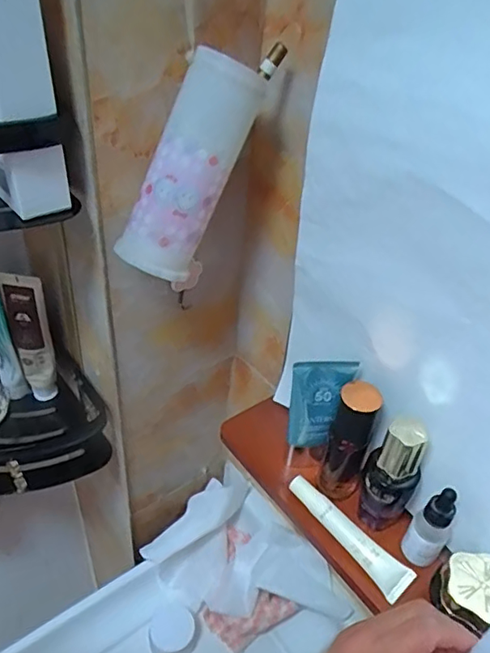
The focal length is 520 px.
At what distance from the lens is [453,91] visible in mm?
296

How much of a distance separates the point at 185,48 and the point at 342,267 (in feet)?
0.639

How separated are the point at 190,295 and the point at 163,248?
13.1 centimetres

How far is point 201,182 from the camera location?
1.247 ft

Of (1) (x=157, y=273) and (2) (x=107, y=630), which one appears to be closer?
(1) (x=157, y=273)

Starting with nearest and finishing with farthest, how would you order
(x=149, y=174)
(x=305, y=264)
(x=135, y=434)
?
(x=149, y=174) < (x=305, y=264) < (x=135, y=434)

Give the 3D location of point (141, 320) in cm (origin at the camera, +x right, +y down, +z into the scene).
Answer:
(-9.9, -0.6, 50.1)

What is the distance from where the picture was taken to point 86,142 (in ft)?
1.224

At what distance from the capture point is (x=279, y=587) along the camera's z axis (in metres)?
0.603

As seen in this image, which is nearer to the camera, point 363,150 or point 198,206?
point 363,150

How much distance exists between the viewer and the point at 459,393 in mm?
365

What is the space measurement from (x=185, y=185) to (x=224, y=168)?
3.5 cm

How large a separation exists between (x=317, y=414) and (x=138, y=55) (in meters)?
0.306

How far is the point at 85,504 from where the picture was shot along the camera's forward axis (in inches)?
34.40

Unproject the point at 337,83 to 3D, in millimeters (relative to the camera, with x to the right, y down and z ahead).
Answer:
(59, -155, 337)

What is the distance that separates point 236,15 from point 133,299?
0.804 ft

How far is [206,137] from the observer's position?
370 mm

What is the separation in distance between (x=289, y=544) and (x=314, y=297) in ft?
1.090

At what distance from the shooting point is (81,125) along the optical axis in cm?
36.7

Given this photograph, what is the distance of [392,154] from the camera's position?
1.060 feet

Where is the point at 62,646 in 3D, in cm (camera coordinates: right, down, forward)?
(-20.7, 36.5, 59.2)

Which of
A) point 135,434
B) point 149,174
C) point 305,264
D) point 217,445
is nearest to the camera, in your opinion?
point 149,174

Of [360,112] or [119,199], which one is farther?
[119,199]
